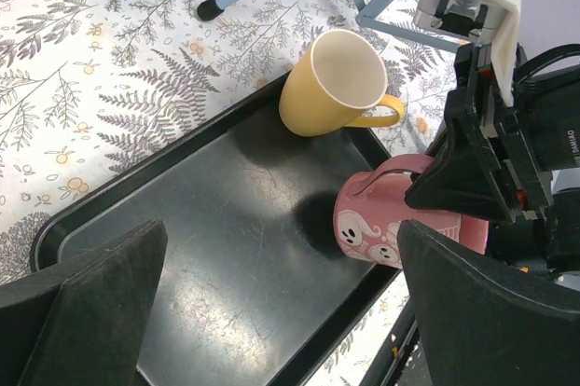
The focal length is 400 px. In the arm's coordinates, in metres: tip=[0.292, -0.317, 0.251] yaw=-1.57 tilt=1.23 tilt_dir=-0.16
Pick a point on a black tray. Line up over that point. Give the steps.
Black tray: pixel (264, 296)
Where the gripper would land: (176, 272)
Offset right in the picture ~ 0.084 m
Offset up in the picture ~ -0.020 m
Picture right, in the arm's axes = (cos(yaw), sin(yaw)) = (cos(-1.57), sin(-1.57)) = (0.001, -1.000)
Picture up, in the arm's axes = (-sin(yaw), cos(yaw)) = (1.000, 0.001)
Move = offset right * picture right + offset up * picture up = 0.084 * (0.001, -1.000) + (-0.020) * (1.000, 0.001) = (-0.020, -0.084) m
New position = tip + move = (0.292, -0.317) + (-0.020, -0.084) = (0.272, -0.401) m
Distance to move = sqrt((-0.020)**2 + (-0.084)**2) = 0.086 m
Lined up before the move (within 0.02 m)? 0.086 >= 0.02, so no
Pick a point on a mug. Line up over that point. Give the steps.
Mug: pixel (338, 84)
Where the gripper would land: (176, 272)
Offset right in the picture ~ 0.143 m
Offset up in the picture ~ 0.195 m
Picture right, in the arm's axes = (cos(yaw), sin(yaw)) = (cos(-1.57), sin(-1.57)) = (0.001, -1.000)
Picture up, in the arm's axes = (-sin(yaw), cos(yaw)) = (1.000, 0.001)
Move = offset right * picture right + offset up * picture up = 0.143 * (0.001, -1.000) + 0.195 * (1.000, 0.001) = (0.195, -0.143) m
New position = tip + move = (0.292, -0.317) + (0.195, -0.143) = (0.487, -0.460) m
Distance to move = sqrt(0.195**2 + (-0.143)**2) = 0.242 m
Lined up before the move (within 0.02 m)? 0.242 >= 0.02, so no
